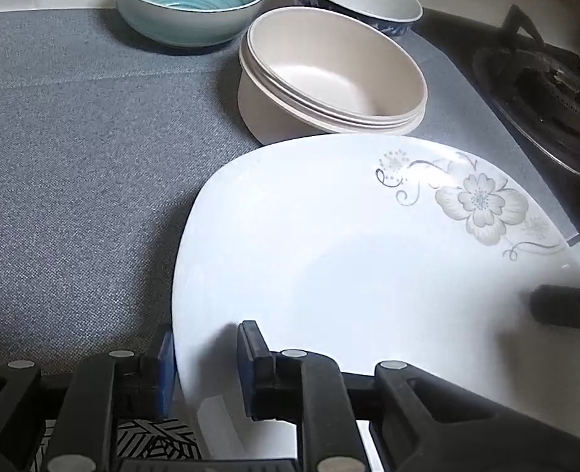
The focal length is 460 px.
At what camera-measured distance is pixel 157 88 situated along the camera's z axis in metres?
0.284

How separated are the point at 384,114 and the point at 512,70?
0.611ft

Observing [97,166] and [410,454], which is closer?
[410,454]

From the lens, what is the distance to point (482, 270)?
22.9 cm

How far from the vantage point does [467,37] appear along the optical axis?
0.492 meters

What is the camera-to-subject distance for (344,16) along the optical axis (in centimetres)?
30.4

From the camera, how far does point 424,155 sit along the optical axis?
0.237 metres

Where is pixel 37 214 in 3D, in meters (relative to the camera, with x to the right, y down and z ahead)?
(-0.129, -0.011, 0.209)

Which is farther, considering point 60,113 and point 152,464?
point 60,113

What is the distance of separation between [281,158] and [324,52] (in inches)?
5.95

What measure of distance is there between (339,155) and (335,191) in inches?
0.70

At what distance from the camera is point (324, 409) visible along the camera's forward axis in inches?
3.10

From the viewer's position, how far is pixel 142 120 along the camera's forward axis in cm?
26.3

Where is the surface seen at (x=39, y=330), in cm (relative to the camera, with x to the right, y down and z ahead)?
(-11.0, 4.3, 17.7)

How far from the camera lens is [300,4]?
339 millimetres

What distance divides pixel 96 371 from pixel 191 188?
0.166 m

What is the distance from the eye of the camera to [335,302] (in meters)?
0.201

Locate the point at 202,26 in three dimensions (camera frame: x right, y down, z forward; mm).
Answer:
(-58, -148, 295)

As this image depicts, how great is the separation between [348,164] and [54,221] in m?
0.151

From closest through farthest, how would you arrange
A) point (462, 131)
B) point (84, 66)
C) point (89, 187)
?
point (89, 187) → point (84, 66) → point (462, 131)

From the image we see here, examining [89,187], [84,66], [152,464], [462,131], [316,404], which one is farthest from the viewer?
[462,131]

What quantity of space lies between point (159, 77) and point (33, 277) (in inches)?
6.57

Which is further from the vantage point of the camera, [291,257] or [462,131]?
[462,131]
